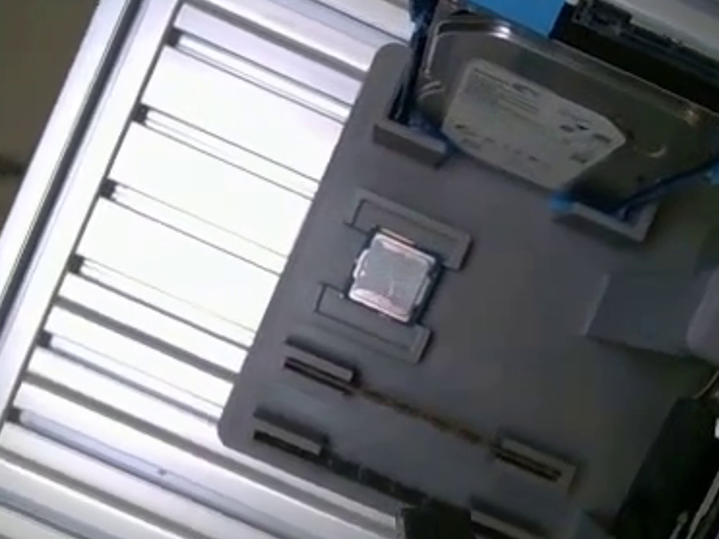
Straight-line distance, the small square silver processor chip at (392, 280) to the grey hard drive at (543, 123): 4.3 inches.
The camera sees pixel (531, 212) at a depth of 14.1 inches.
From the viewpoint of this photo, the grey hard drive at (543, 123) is 10.6 inches away.
